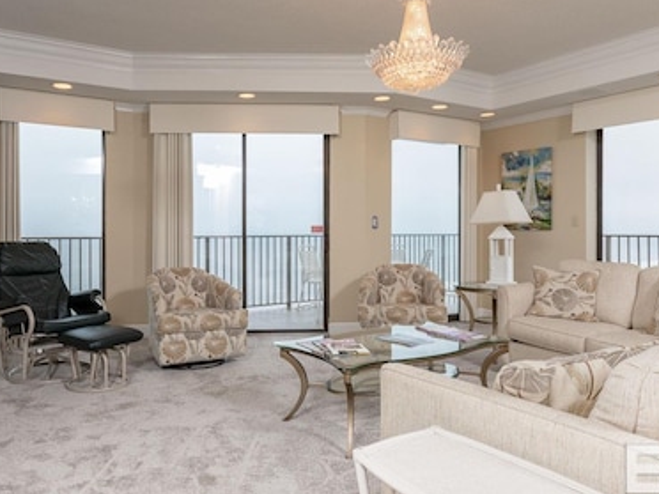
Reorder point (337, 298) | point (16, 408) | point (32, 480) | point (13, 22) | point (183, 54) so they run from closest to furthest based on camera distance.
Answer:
1. point (32, 480)
2. point (16, 408)
3. point (13, 22)
4. point (183, 54)
5. point (337, 298)

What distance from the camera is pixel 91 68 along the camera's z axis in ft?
17.5

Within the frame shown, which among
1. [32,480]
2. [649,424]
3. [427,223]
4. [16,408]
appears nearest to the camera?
[649,424]

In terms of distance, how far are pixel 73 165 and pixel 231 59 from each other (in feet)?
6.45

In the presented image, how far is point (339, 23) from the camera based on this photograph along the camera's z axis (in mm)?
4852

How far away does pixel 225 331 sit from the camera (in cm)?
490

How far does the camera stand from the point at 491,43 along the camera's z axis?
5.45 metres

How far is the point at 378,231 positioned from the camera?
6.79 metres

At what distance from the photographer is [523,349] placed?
15.2 feet

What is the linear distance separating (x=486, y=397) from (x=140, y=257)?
520 cm

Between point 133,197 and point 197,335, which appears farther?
point 133,197

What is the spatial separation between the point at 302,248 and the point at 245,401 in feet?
13.5

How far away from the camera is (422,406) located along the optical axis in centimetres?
181

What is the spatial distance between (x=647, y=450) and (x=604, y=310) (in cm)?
362

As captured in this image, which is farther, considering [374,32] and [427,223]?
[427,223]

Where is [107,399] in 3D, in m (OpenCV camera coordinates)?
(-1.49, 1.02, 3.88)

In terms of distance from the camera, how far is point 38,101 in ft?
18.1

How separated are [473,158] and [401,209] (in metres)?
1.06

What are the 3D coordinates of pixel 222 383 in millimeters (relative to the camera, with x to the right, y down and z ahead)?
(-799, 1015, 4363)

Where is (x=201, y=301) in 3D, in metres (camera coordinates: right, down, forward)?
(-1.17, 0.50, 5.34)

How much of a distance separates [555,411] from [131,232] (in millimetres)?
5391

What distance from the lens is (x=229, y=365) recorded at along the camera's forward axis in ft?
16.2

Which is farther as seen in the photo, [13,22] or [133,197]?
[133,197]
